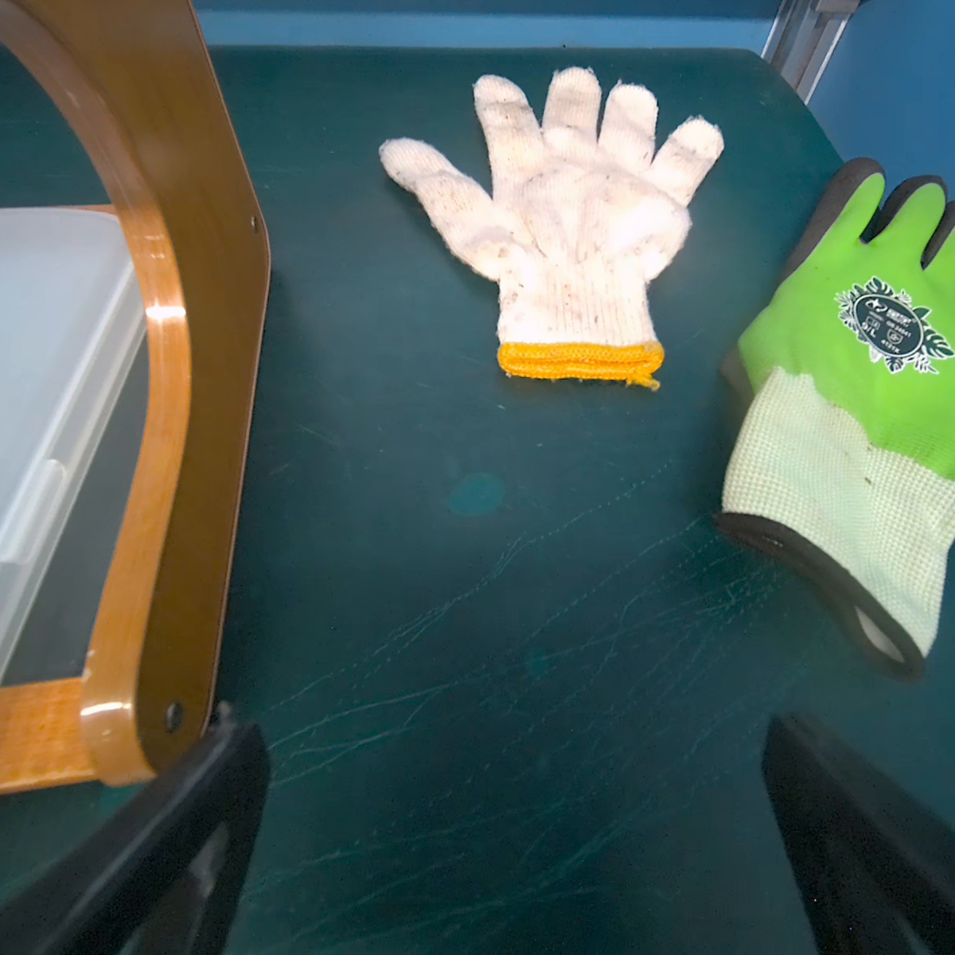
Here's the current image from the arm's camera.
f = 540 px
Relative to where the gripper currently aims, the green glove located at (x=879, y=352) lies 14.3 cm right and 3.1 cm up.
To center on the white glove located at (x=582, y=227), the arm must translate right.
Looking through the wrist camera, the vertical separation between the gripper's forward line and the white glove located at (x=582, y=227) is 6.9 cm up.
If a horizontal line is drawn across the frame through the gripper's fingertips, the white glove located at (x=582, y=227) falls above it.
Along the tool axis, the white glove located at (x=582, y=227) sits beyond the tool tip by 21.5 cm.
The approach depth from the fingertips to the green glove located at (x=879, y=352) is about 14.7 cm.
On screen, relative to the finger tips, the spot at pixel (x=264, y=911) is lower.
